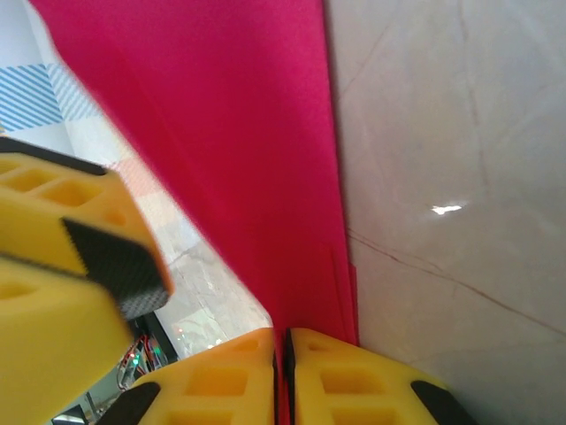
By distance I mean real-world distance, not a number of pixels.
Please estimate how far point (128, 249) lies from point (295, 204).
0.036 m
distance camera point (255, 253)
0.087 m
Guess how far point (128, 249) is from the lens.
0.071 m
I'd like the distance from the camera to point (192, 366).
0.069 m
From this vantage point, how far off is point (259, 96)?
0.068 m
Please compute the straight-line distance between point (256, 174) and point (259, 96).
0.017 m
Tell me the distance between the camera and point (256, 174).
0.077 m
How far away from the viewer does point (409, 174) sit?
0.053 m
